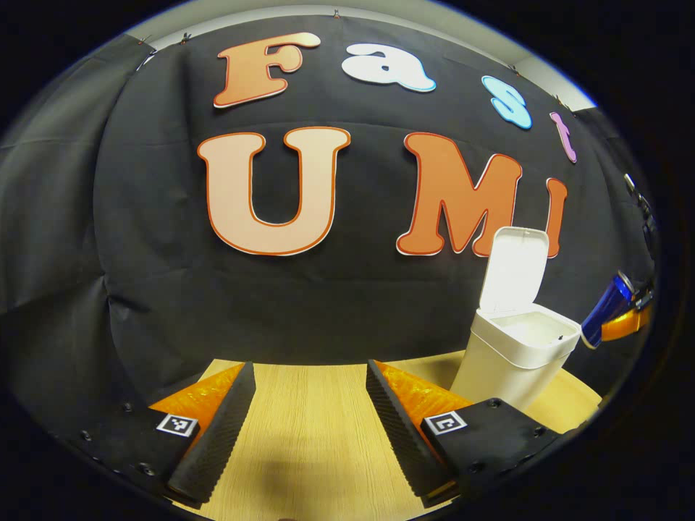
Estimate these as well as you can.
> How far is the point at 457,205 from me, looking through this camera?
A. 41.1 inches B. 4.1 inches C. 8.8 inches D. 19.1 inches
D. 19.1 inches
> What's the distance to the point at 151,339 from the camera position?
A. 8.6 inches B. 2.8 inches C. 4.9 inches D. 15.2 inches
D. 15.2 inches
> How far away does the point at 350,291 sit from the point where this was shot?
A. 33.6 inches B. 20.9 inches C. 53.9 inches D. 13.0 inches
B. 20.9 inches
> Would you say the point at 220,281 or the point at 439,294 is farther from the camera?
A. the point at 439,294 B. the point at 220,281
A. the point at 439,294
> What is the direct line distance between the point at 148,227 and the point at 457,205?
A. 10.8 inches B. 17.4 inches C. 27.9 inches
C. 27.9 inches
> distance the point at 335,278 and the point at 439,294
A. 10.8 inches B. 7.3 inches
A. 10.8 inches
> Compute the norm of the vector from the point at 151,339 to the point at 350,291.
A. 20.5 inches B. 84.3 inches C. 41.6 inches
A. 20.5 inches
